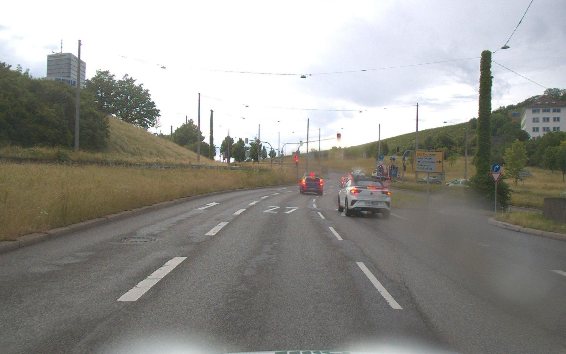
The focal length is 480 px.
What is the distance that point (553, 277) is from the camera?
7845mm

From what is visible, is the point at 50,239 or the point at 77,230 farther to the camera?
the point at 77,230

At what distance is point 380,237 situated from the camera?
12485 millimetres

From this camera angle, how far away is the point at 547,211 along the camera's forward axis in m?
18.1

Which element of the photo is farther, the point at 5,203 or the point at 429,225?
the point at 429,225

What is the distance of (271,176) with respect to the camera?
5357 cm

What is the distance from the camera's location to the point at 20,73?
56.0m

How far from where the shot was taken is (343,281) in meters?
6.96

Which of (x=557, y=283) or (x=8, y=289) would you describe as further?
(x=557, y=283)

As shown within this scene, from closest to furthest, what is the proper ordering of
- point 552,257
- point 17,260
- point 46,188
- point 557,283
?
point 557,283 < point 17,260 < point 552,257 < point 46,188

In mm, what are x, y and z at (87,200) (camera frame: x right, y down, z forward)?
(-5516, 683, 13087)

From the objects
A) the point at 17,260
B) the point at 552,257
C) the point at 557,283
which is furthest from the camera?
the point at 552,257

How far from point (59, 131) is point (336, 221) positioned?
3704 centimetres

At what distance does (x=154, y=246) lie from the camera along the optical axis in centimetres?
992

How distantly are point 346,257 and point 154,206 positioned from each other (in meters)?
11.6

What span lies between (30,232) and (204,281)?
522 cm

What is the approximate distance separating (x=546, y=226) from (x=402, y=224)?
4498mm

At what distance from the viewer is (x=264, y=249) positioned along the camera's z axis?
9.91m

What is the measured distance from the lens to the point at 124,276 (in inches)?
276

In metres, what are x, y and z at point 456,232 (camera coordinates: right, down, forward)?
(5.19, 1.70, 14.59)

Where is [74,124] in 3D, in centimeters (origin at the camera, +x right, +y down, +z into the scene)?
(-2174, -479, 4845)

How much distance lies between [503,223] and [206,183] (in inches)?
739

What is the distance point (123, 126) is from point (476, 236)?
69252 millimetres
